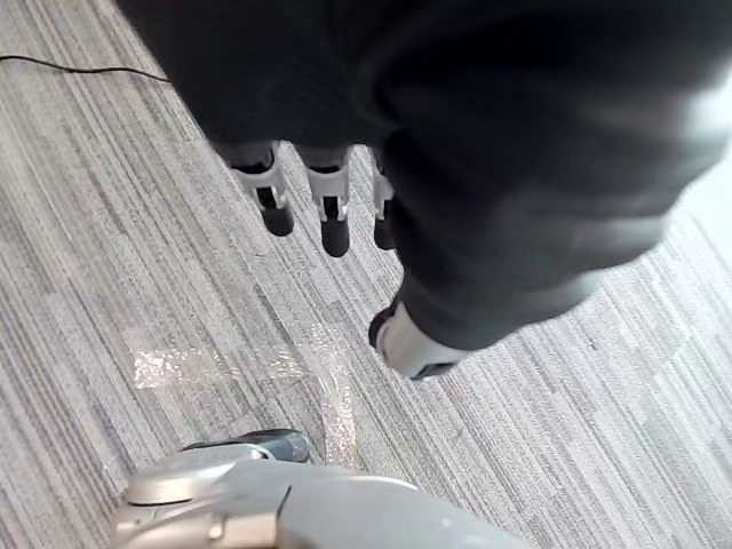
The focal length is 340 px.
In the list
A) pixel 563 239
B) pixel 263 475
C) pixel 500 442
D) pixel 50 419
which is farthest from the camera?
pixel 500 442

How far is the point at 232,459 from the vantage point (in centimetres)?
25.2

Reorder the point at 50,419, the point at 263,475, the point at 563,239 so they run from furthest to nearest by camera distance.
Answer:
the point at 50,419 → the point at 263,475 → the point at 563,239

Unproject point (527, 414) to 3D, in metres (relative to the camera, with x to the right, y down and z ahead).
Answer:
(0.309, 0.260, 0.700)

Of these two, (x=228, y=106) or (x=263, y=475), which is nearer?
(x=228, y=106)

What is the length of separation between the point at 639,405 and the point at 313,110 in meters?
1.005

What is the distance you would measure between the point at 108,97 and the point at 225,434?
0.603 m

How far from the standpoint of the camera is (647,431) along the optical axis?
0.787 metres

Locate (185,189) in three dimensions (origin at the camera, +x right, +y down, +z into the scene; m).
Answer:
(-0.331, -0.170, 0.607)

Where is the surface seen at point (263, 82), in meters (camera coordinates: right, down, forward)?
(-0.019, -0.035, 0.060)

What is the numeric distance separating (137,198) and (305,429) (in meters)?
0.486

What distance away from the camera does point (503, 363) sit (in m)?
0.703

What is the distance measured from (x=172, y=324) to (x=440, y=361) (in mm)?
596

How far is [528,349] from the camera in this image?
2.376 feet

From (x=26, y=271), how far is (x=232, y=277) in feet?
0.975

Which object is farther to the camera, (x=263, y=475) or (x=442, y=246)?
(x=263, y=475)

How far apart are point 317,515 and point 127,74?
77.7 cm

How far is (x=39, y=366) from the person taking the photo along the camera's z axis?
515mm

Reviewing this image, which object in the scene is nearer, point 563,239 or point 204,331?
point 563,239

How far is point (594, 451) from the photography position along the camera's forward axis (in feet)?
2.391

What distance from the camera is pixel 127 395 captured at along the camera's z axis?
0.546 m

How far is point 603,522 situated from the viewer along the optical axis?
704 mm

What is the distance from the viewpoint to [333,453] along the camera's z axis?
0.601 m
